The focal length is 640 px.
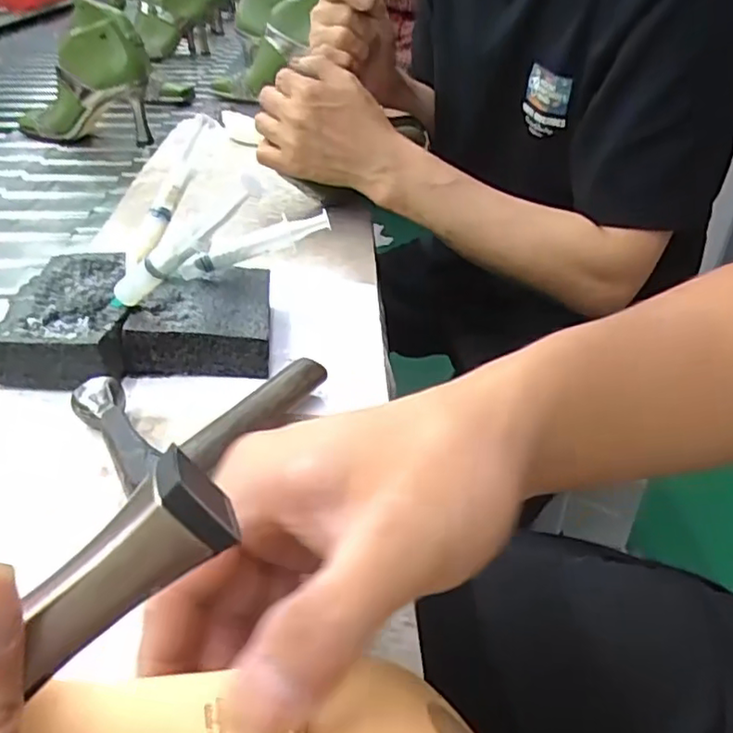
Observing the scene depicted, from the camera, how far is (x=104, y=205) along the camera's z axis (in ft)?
2.625

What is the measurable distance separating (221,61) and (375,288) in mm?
1384

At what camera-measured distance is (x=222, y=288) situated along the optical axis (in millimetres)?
448

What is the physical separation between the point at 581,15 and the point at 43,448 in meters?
0.577

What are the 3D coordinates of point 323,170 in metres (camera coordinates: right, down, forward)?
(-0.038, -0.175, 0.576)

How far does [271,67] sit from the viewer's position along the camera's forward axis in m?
1.031

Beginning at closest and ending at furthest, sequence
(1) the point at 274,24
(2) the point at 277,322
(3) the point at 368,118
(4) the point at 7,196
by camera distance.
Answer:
(2) the point at 277,322 < (3) the point at 368,118 < (4) the point at 7,196 < (1) the point at 274,24

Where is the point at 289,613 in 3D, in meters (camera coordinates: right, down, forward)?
(-0.019, 0.063, 0.162)

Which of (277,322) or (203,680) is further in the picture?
(277,322)

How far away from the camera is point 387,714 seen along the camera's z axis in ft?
0.593

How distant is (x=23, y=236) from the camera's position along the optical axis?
2.413 feet

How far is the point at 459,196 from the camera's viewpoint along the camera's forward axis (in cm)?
56.1

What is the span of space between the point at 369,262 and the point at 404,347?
520 millimetres

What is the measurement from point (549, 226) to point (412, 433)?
42.4cm

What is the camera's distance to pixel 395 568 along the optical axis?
17.0 centimetres

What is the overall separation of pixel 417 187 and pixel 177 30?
1.369 metres

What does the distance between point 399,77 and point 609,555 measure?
20.54 inches

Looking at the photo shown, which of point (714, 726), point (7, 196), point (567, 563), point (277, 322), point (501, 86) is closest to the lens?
point (714, 726)

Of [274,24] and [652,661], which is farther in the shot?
[274,24]

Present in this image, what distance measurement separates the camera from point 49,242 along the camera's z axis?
2.366 ft

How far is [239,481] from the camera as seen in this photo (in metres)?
0.194

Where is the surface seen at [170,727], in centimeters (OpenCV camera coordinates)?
(-4.9, 9.2, 16.2)

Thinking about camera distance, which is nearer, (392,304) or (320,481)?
(320,481)
